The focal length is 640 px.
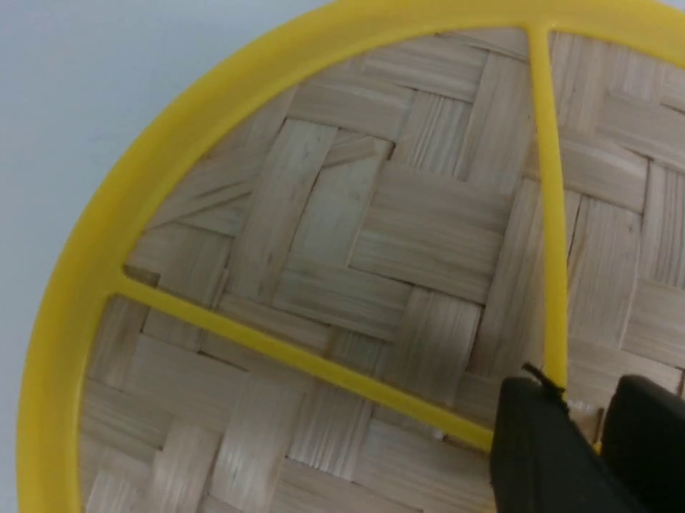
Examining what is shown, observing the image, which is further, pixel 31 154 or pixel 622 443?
pixel 31 154

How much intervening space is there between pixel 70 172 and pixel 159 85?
5.3 cm

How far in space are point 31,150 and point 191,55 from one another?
0.258 feet

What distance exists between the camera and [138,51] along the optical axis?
0.917ft

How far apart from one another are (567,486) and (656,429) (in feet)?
0.076

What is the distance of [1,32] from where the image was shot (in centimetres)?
27.8

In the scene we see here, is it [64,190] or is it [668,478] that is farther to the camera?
[64,190]

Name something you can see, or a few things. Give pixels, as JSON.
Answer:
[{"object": "yellow spokes", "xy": [549, 214]}]

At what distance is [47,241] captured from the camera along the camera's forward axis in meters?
0.259

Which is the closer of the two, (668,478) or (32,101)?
(668,478)

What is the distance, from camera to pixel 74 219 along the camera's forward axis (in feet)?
0.859

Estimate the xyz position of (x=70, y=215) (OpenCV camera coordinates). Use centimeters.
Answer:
(-11.2, -1.7, 26.2)

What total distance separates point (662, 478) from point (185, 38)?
25.4 cm

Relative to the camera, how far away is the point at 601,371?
5.22 inches

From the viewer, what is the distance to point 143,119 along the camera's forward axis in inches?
10.75

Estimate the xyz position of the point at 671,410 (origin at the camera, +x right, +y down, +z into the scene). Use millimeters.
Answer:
(51, 24, 102)

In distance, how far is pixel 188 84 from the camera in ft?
0.911

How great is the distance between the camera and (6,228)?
25.9 cm
